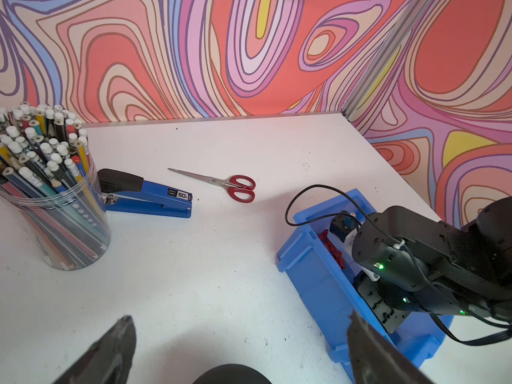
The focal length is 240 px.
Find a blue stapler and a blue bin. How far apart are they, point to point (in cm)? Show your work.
Blue stapler: pixel (131, 195), depth ≈ 37.1 cm
Blue bin: pixel (331, 299), depth ≈ 33.8 cm
Difference across the image ≈ 32.7 cm
Depth difference = 37.1 − 33.8 = 3.3 cm
Straight-line distance = √(difference across the image² + depth difference²) = √(32.7² + 3.3²) = 32.9 cm
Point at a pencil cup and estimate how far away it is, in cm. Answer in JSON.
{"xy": [64, 218], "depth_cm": 25.2}
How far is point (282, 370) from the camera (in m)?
0.323
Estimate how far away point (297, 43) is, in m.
0.601
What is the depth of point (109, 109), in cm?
50.6
